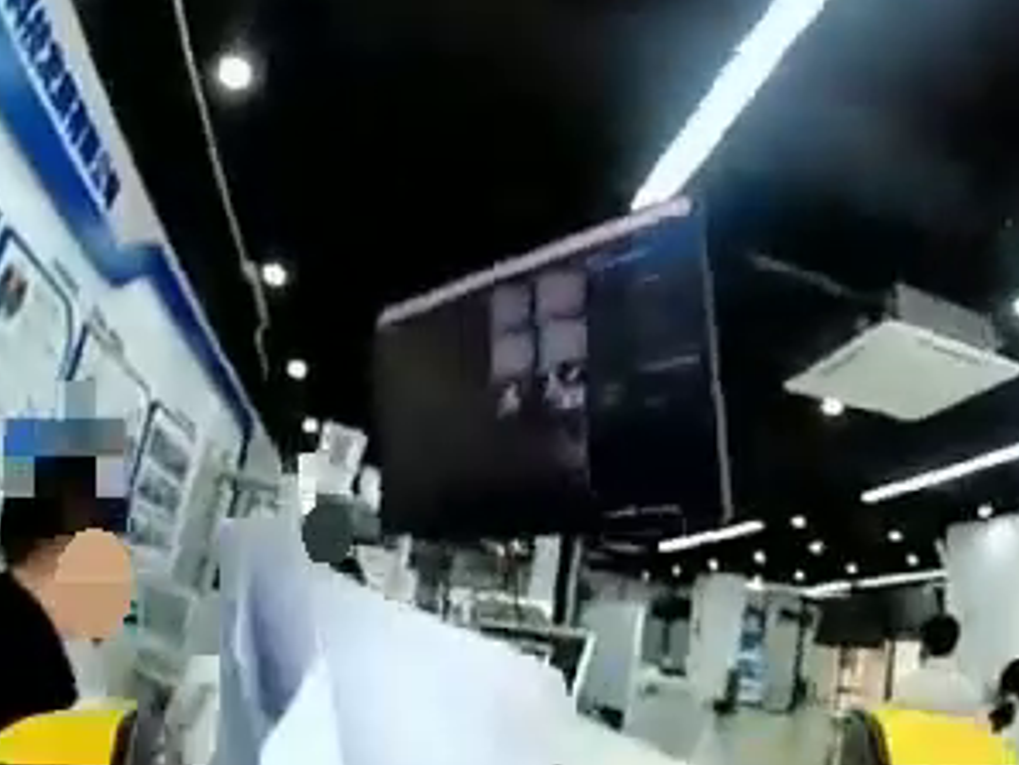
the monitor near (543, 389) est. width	34.8 centimetres.
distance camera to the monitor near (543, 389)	86.3 centimetres.
